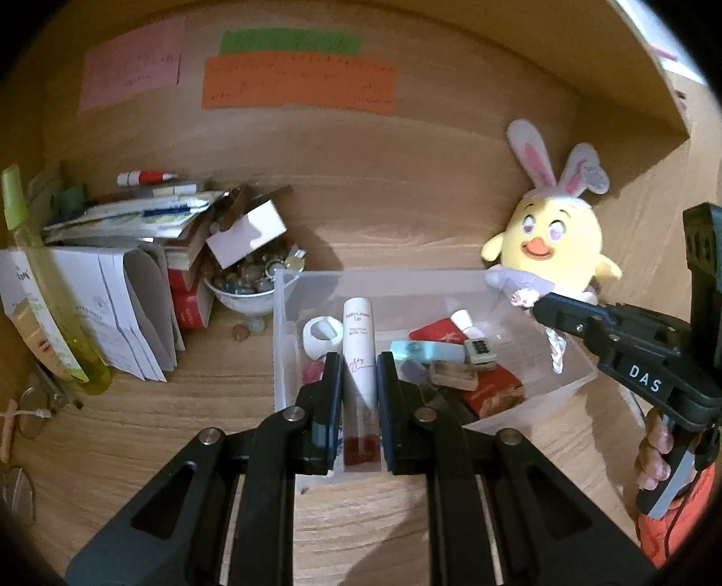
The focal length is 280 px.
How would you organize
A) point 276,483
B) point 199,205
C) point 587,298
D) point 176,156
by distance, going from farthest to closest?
point 587,298 → point 176,156 → point 199,205 → point 276,483

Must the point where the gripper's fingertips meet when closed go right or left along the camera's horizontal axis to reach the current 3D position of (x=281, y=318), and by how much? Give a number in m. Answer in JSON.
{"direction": "left", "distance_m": 0.053}

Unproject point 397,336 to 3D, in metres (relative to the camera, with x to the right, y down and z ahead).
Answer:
(0.039, 0.048, 0.290)

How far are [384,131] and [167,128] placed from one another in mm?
244

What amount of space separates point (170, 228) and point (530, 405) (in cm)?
27.3

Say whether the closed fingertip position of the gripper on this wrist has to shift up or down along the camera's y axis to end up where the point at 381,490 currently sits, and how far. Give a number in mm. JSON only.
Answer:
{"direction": "down", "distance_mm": 108}

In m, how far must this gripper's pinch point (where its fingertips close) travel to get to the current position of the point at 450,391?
0.114

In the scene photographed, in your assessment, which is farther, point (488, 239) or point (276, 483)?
point (488, 239)

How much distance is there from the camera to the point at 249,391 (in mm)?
213

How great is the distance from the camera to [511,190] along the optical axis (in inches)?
14.00

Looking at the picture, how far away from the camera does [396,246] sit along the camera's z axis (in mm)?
372

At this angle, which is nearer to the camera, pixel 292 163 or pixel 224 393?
pixel 224 393

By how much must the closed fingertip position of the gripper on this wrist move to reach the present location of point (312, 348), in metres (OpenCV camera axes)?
(-0.042, 0.014, 0.103)

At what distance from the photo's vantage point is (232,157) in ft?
0.818

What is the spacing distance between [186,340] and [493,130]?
0.447 metres

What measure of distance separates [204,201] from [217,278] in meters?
0.084

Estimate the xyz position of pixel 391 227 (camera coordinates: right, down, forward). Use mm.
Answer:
(39, -83, 353)

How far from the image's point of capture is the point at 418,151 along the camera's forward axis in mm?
297

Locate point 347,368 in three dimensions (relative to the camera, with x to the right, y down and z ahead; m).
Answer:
(-0.006, 0.033, 0.115)

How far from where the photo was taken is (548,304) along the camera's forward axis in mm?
153

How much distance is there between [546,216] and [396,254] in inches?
8.39

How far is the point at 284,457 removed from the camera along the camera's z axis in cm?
6.0

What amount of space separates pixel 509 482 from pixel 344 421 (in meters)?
0.070

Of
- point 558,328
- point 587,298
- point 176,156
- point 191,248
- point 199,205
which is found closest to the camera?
point 558,328

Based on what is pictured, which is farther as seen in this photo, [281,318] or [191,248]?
[191,248]

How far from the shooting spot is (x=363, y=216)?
33.3 centimetres

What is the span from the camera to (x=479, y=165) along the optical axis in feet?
1.060
